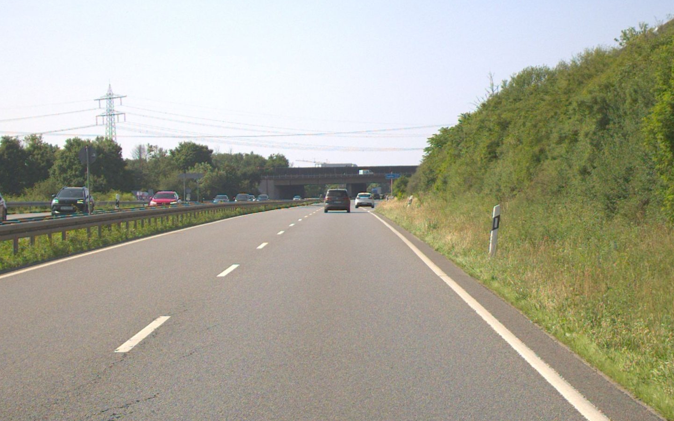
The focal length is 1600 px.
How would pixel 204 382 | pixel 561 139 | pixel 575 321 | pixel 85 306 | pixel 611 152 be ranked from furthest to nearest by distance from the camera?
pixel 561 139
pixel 611 152
pixel 85 306
pixel 575 321
pixel 204 382

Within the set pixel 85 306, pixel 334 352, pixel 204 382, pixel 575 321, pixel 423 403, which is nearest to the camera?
pixel 423 403

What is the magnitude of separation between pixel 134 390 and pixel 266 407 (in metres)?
1.26

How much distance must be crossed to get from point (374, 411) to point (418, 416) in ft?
1.01

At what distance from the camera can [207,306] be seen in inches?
772

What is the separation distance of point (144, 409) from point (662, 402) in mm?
3466

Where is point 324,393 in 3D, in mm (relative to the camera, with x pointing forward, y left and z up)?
(11555, 91, -1314)

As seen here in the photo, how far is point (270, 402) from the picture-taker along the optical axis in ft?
36.6

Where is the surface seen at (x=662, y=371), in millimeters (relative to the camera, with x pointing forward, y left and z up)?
(11859, -2419, -1189)

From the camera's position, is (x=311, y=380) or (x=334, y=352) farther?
(x=334, y=352)

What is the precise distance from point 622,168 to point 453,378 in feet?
84.4

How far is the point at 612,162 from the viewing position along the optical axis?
126 feet

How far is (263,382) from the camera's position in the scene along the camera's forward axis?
1228cm

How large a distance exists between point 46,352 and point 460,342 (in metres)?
3.92

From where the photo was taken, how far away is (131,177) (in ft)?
198

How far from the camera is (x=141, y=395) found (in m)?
11.5

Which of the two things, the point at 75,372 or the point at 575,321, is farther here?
the point at 575,321

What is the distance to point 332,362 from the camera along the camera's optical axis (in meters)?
13.6

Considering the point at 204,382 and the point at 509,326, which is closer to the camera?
the point at 204,382

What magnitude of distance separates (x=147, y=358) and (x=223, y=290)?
8.86 metres

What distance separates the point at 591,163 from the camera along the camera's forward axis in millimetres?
40966

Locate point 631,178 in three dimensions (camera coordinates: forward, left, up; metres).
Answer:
(35.68, -6.59, 0.71)

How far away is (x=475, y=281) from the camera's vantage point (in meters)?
24.6
